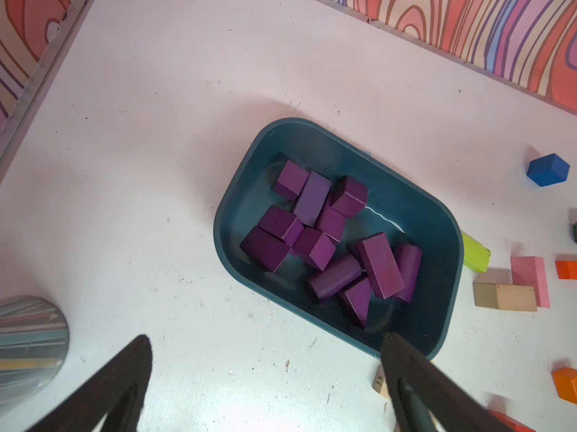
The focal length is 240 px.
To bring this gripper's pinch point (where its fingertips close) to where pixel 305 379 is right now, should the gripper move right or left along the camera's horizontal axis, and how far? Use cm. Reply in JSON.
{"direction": "right", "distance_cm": 2.6}

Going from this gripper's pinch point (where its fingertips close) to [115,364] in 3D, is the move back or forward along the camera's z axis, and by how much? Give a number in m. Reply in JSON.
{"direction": "back", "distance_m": 0.023}

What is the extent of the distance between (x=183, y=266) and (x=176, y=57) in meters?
0.241

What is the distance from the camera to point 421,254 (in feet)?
0.983

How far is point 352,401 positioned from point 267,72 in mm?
386

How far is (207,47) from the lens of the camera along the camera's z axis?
0.302 metres

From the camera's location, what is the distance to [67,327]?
0.210 m

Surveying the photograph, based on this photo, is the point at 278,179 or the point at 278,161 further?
the point at 278,161

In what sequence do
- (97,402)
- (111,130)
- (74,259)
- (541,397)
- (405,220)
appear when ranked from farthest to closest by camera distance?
1. (541,397)
2. (405,220)
3. (111,130)
4. (74,259)
5. (97,402)

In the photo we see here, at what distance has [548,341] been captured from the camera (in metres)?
0.366

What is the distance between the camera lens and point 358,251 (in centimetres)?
27.4

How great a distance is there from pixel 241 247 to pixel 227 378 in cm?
12.4

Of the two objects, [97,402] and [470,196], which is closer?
[97,402]

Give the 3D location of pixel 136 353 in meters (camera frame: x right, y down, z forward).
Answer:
(-0.054, 0.045, 0.081)

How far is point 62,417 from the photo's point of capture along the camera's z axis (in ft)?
0.180

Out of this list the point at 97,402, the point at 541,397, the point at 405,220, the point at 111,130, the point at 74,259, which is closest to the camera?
the point at 97,402

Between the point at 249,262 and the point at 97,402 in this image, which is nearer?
the point at 97,402

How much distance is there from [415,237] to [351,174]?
115 mm

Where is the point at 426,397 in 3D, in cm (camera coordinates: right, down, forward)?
(4.0, 5.0, 7.6)

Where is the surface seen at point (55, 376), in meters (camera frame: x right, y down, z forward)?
(-0.210, 0.135, 0.201)

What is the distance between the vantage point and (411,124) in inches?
14.71

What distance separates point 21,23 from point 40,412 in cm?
38.6

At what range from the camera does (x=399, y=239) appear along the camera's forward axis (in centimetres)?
32.4

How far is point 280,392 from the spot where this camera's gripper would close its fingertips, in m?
0.202

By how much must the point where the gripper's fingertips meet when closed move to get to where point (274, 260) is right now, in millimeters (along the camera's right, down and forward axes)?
(-6, -8, 143)

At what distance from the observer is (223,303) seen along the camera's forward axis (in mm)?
254

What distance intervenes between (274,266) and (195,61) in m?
0.259
